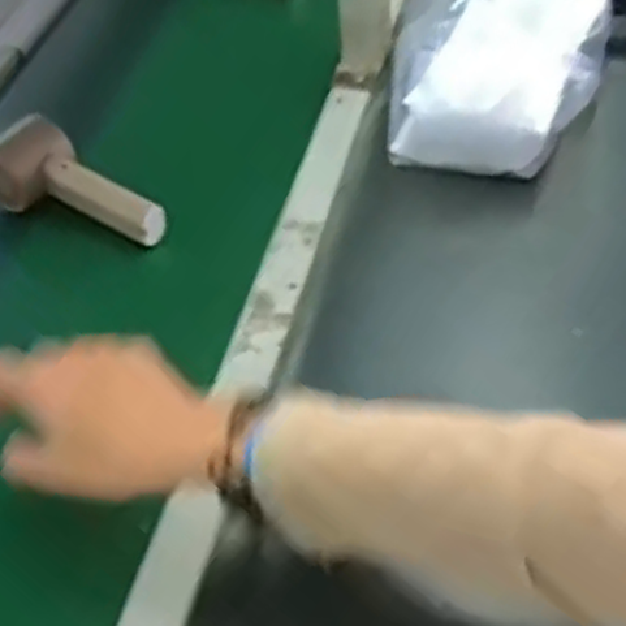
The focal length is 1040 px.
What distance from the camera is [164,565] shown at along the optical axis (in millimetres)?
540

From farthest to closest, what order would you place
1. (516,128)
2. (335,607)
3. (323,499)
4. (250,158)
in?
(250,158) → (516,128) → (335,607) → (323,499)

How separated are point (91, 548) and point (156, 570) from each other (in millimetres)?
43

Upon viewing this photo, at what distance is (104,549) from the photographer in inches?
21.99

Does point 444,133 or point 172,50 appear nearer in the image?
point 444,133

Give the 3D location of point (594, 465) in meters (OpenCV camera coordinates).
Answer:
(0.111, 0.060, 0.415)

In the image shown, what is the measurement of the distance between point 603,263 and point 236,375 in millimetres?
279

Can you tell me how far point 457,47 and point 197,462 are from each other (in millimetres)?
383

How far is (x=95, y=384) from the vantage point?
0.513m

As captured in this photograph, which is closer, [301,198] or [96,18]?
[301,198]

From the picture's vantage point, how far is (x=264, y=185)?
93.8 centimetres

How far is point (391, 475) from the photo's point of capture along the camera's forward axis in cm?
45.2

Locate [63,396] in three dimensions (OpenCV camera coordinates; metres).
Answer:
(-0.126, 0.042, 0.516)

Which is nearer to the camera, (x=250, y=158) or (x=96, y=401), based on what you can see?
(x=96, y=401)

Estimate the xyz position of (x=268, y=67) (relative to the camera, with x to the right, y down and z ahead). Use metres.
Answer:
(-0.042, -0.227, 0.973)

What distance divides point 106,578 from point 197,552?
5.6 cm

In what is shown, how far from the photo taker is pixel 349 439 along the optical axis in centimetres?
47.1

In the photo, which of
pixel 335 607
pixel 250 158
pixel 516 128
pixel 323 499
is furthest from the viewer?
pixel 250 158

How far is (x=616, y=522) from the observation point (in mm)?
405

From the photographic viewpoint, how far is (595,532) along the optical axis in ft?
1.346

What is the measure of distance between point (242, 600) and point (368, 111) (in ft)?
1.490

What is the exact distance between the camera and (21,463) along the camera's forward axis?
0.526 m

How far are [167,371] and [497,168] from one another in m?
0.353
